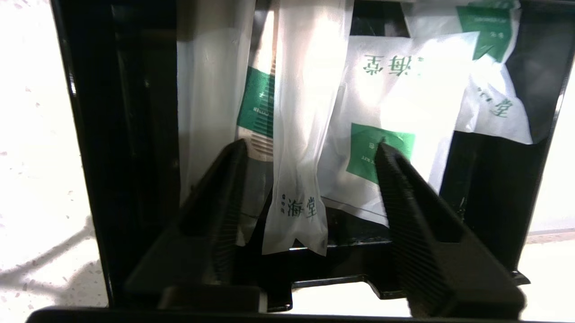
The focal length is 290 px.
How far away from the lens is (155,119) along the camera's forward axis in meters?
0.153

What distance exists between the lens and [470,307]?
67 mm

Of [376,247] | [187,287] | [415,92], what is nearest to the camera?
[187,287]

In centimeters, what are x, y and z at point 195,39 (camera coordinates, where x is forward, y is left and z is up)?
(13.6, 4.3, 5.9)

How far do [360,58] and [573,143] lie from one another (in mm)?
196

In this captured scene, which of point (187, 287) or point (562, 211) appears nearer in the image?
point (187, 287)

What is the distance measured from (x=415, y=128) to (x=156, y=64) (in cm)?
13.0

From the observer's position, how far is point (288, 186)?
5.81 inches

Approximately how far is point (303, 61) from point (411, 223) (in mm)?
85

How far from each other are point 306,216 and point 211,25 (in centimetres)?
10.2

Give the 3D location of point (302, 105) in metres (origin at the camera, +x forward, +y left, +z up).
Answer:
(0.139, -0.007, 0.029)

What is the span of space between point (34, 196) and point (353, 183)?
0.579 ft

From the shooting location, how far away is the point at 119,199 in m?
0.141

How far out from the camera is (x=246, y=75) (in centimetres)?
14.1

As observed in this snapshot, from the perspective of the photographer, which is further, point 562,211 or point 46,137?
point 562,211

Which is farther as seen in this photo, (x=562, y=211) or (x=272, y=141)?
(x=562, y=211)

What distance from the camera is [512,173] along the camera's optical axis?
0.152 m

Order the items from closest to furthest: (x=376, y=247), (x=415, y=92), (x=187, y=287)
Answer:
(x=187, y=287) → (x=415, y=92) → (x=376, y=247)

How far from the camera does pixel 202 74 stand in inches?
5.50

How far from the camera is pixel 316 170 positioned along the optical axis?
0.148 metres

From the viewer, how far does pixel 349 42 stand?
0.134 meters

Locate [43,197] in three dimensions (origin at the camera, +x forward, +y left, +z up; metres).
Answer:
(0.164, 0.137, -0.018)

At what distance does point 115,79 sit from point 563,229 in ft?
1.059
